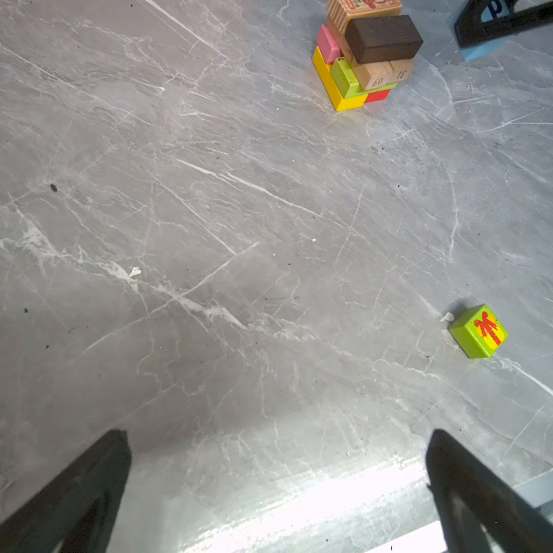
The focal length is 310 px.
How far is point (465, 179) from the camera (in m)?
0.308
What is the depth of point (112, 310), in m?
0.208
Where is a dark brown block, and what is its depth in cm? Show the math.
Pixel: (382, 39)
Edges: (347, 42), (419, 34)
Size in pixels = √((419 − 347)² + (42 − 34)²) = 72 px
Real size ≈ 6.4 cm
Depth = focal length × real size / size in pixels = 310 × 6.4 / 72 = 27.6 cm
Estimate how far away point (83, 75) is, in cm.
25.4
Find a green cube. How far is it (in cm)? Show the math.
Pixel: (478, 331)
Edges: (460, 346), (497, 319)
Size in pixels = √((497 − 460)² + (346 − 319)²) = 46 px
Real size ≈ 3.4 cm
Depth = focal length × real size / size in pixels = 310 × 3.4 / 46 = 22.9 cm
